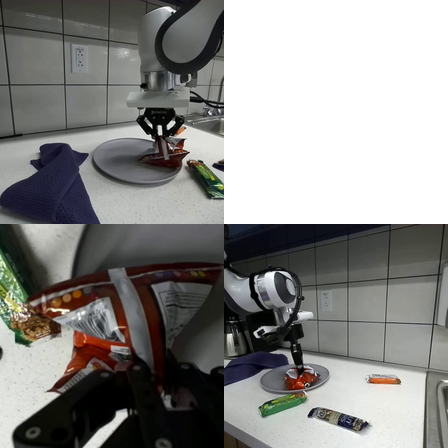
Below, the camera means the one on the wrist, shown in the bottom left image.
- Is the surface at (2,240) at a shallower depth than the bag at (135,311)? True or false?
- False.
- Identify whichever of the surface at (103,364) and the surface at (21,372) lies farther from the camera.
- The surface at (21,372).
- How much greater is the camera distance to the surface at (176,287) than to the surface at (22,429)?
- 6 cm.
